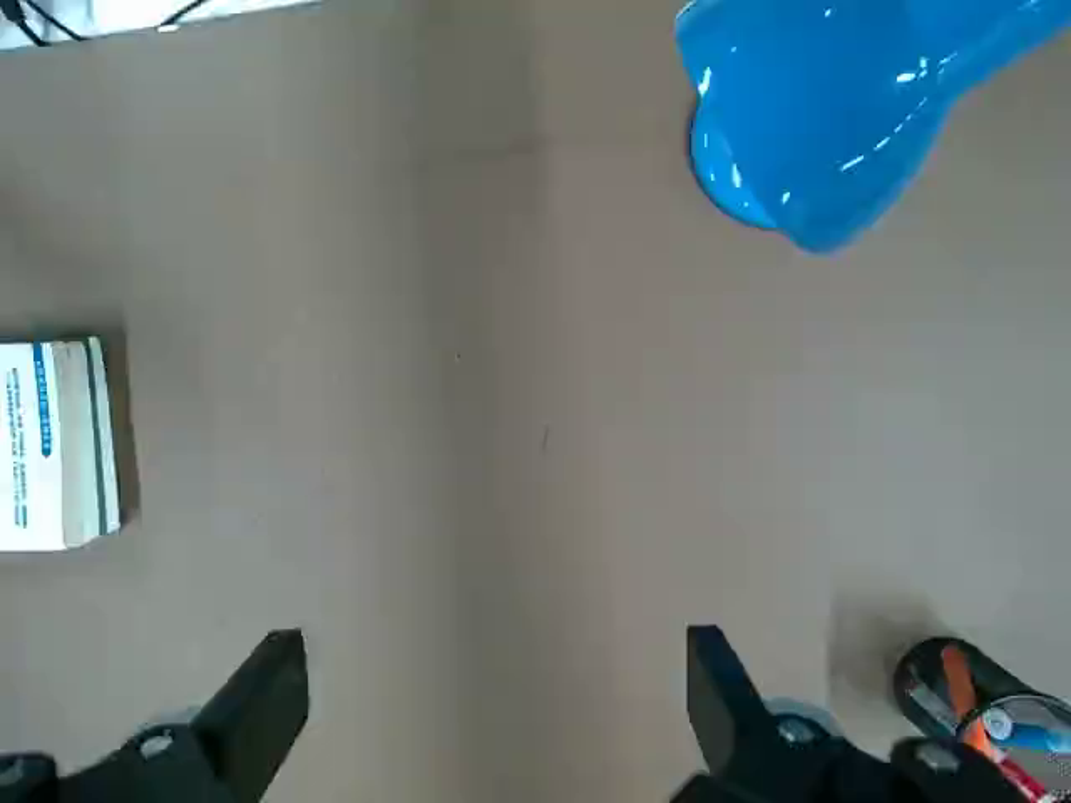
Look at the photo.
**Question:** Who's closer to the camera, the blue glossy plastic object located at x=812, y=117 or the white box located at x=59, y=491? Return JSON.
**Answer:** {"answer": "blue glossy plastic object"}

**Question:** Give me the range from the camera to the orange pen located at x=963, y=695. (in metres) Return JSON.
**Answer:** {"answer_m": 0.464}

